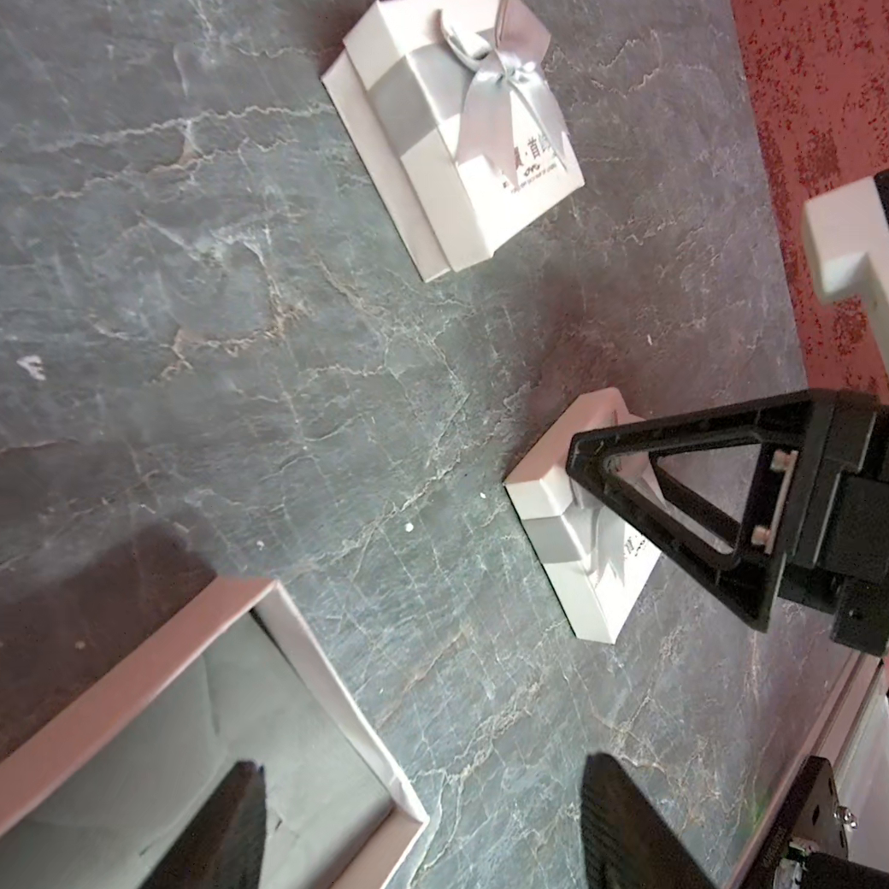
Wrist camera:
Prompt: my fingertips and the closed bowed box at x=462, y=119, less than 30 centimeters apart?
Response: yes

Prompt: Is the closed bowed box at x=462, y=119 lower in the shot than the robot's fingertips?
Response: no

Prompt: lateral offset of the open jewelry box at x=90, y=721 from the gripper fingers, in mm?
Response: 67 millimeters to the left

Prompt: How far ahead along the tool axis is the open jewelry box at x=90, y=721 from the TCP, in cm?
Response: approx. 2 centimeters

